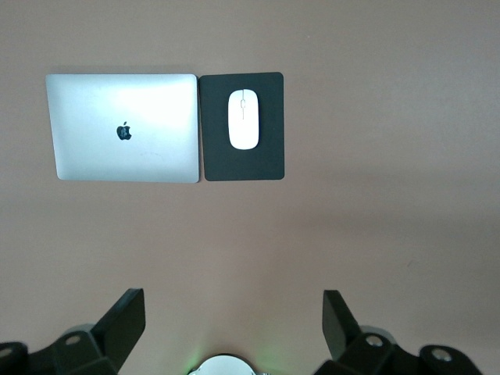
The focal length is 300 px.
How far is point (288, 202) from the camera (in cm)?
63.0
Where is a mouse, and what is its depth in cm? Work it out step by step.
Position in the image: (244, 101)
Opposite edges: (243, 89), (243, 149)
Apparent span = 149 − 89 = 60 px
Actual span ≈ 11.5 cm
Depth = focal length × actual span ÷ apparent span = 300 × 11.5 ÷ 60 = 57.5 cm
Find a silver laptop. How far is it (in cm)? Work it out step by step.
Position in the image: (123, 126)
Opposite edges: (51, 128), (197, 128)
Apparent span = 197 − 51 = 146 px
Actual span ≈ 30.4 cm
Depth = focal length × actual span ÷ apparent span = 300 × 30.4 ÷ 146 = 62.5 cm
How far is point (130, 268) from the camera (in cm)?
68.0
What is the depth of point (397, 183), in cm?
61.0
